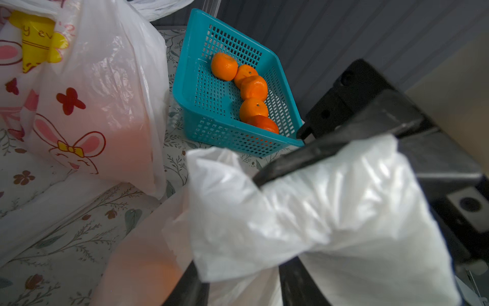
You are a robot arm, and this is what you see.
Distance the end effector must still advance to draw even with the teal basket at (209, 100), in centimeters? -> 37.4
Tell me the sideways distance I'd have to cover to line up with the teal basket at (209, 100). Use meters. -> 0.085 left
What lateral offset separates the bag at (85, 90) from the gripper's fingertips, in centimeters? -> 15.7 left
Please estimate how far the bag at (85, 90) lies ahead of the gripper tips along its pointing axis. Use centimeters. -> 11.5
